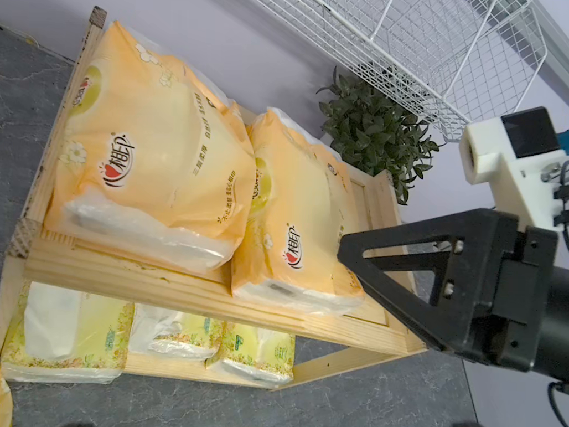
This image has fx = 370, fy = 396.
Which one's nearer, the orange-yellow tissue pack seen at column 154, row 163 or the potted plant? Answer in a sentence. The orange-yellow tissue pack is closer to the camera.
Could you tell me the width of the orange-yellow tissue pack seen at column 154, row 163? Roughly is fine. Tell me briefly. 106mm
